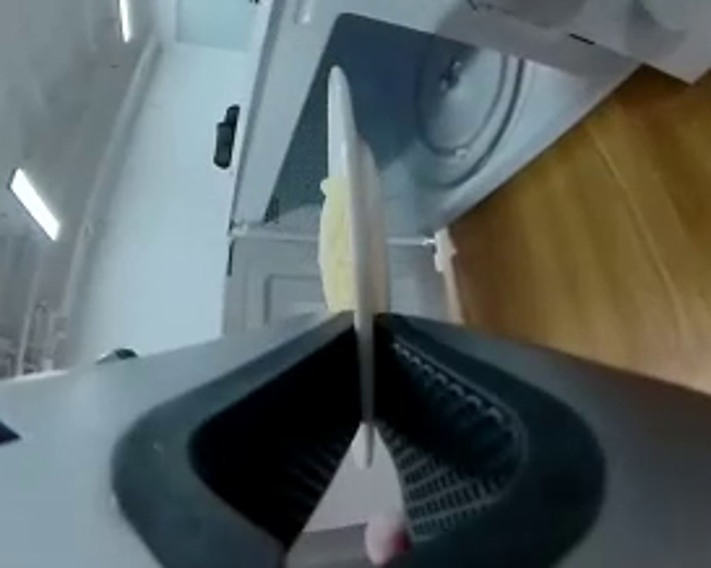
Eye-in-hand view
Query: How far away does the point at column 152, row 149 sit from the point where this was shot?
Result: 468 cm.
Query: Estimate the depth separation of the point at column 95, row 89 relative to the point at column 540, row 115.
Result: 413 cm.
Query: Tell me: the point at column 53, row 144 or the point at column 308, row 69, which is nearer the camera?
Result: The point at column 308, row 69.
Query: Give me the direct distance from the point at column 540, row 115 to the point at column 152, row 149.
Result: 546 cm.
Query: What's the camera depth reading for the point at column 42, row 350?
Result: 384 cm.
Query: Tell me the distance between the camera and the point at column 178, row 152.
Result: 478 cm.
Query: Distance from the point at column 95, row 89 to the point at column 42, row 350?
Result: 336 cm.
